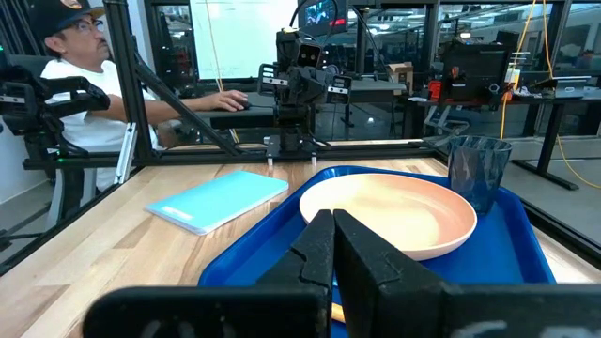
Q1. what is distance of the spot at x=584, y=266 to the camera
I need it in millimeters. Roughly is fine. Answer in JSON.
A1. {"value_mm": 367}

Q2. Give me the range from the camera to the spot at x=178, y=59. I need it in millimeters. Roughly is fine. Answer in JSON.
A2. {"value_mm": 3501}

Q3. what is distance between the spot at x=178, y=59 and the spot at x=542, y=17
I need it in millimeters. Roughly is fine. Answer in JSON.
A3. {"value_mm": 4173}

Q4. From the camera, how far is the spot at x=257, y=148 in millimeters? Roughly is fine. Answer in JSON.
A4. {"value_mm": 809}

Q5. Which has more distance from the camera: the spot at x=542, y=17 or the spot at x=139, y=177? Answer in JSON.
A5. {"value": "spot at x=542, y=17"}

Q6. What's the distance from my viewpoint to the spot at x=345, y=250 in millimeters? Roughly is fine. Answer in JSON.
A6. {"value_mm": 82}

